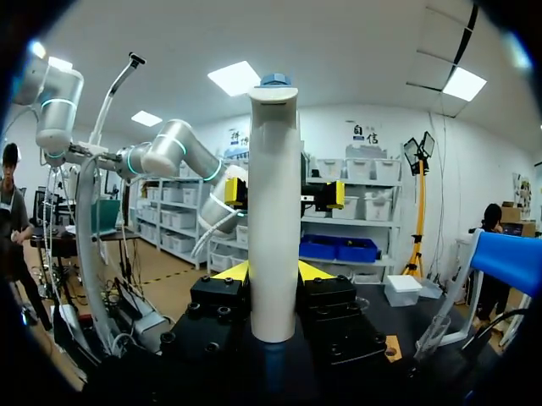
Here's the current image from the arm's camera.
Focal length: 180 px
Camera distance of the point at (408, 302)?
Answer: 37 cm from the camera.
How far is the point at (345, 73) located from the point at (417, 140)?
Answer: Straight line: 137 cm.
How much depth separates the point at (329, 267) from the point at (202, 180)?
Answer: It's 46 cm farther away.
What's the camera depth reading for the point at (141, 198)?
Answer: That's 327 cm.
Tell me the distance from the viewpoint to the point at (234, 89).
Answer: Depth: 214 cm.
